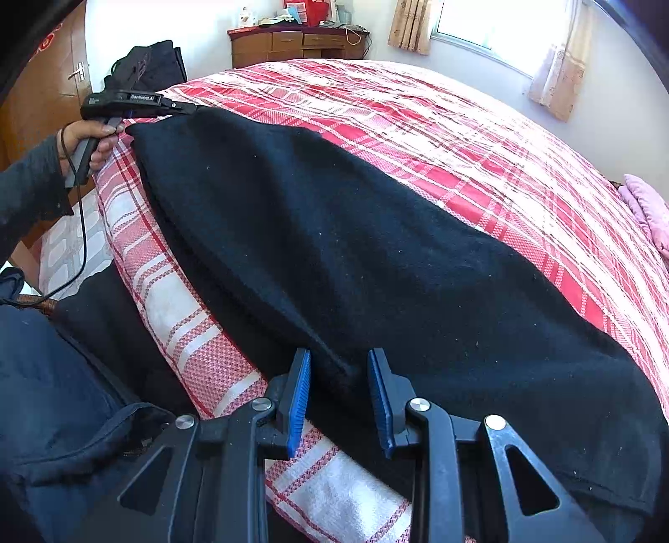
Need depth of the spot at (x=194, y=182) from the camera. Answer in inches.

Roughly 7.0 in.

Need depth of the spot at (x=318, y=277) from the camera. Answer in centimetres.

Roughly 14.0 cm.

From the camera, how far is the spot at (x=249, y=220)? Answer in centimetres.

Roughly 16.0 cm.

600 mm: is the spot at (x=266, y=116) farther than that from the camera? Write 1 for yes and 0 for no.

0

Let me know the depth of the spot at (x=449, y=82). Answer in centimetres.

Roughly 77.1 cm.

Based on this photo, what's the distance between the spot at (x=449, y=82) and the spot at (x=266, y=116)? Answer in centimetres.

Roughly 101.0 cm.

